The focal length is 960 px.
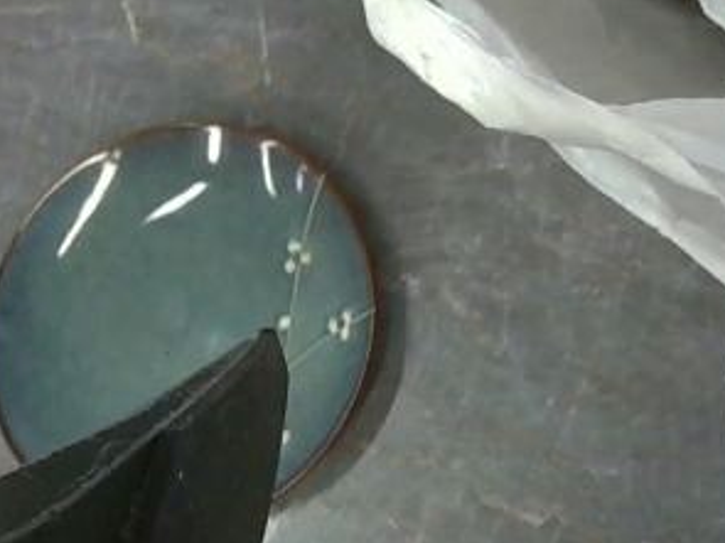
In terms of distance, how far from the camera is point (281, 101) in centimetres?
54.9

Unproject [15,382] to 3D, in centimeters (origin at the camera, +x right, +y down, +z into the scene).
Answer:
(-17.7, 5.7, 53.6)

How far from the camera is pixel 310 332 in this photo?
1.654ft

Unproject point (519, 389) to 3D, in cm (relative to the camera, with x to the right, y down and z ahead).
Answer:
(8.0, 5.9, 48.0)

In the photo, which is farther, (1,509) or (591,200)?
(591,200)

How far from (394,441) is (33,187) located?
0.260 metres

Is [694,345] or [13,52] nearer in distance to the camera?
[694,345]

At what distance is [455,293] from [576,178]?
8.7cm

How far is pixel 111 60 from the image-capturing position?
0.586 m

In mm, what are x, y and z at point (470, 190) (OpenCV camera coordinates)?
(58, -43, 507)

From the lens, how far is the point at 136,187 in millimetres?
545

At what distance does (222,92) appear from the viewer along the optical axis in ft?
1.842

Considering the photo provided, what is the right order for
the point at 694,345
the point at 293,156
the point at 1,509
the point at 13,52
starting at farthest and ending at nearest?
the point at 13,52, the point at 293,156, the point at 694,345, the point at 1,509

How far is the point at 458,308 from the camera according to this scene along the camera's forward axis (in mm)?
497

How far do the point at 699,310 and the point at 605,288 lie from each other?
0.048 m

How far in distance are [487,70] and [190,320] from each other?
0.339m

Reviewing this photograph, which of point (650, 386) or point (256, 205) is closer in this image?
point (650, 386)

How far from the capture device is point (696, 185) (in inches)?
8.85

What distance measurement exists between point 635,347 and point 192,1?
32.5cm

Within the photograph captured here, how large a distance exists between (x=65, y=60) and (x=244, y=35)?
0.111m

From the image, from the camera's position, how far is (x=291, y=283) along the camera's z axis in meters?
0.515

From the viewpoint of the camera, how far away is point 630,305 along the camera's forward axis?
471mm

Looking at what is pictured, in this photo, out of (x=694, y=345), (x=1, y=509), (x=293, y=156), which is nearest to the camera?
(x=1, y=509)
